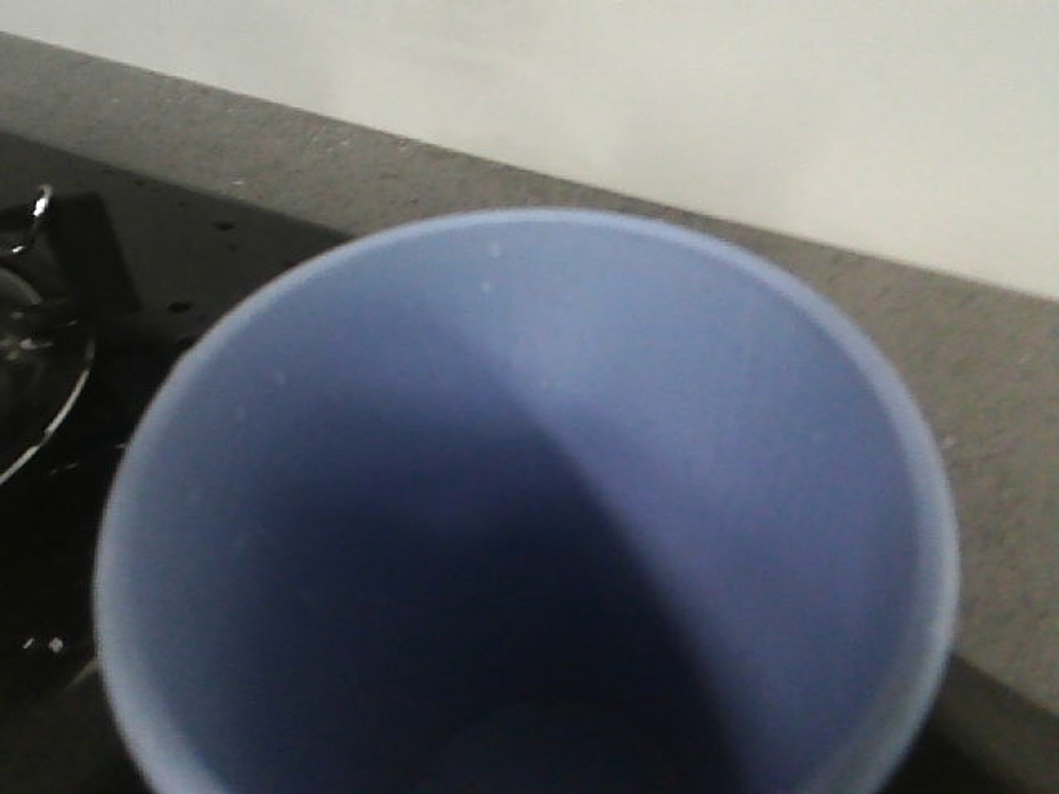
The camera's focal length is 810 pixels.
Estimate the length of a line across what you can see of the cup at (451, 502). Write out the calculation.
Physical span ≈ 8.7 cm
Edges: (108, 502), (952, 502)
Apparent span = 952 - 108 = 844 px
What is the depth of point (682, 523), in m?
0.129
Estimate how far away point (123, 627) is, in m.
0.072
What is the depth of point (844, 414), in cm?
10.3
